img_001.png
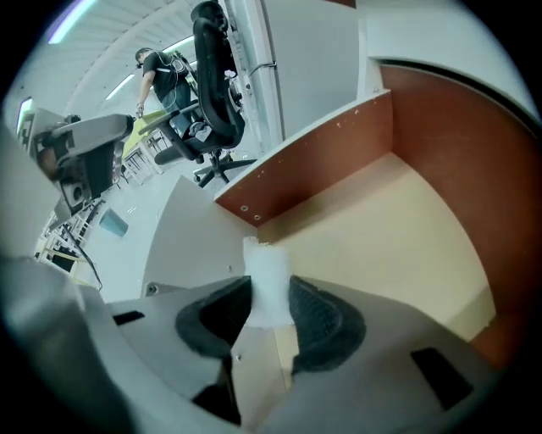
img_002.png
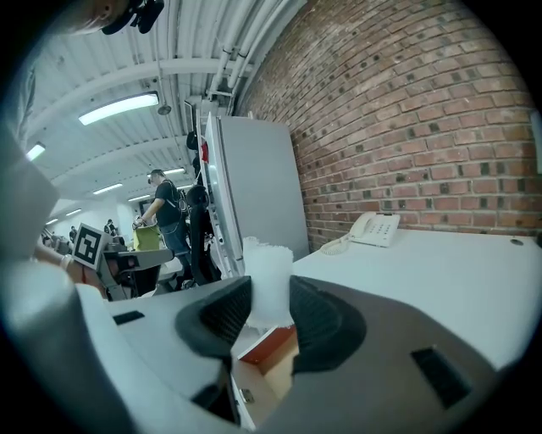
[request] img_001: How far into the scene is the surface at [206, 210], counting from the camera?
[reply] Somewhere near 6 in.
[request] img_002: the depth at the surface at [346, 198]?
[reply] Looks like 26 in.
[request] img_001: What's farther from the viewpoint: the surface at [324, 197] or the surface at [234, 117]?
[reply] Probably the surface at [234, 117].
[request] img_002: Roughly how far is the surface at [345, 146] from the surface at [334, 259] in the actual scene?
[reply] 23 in
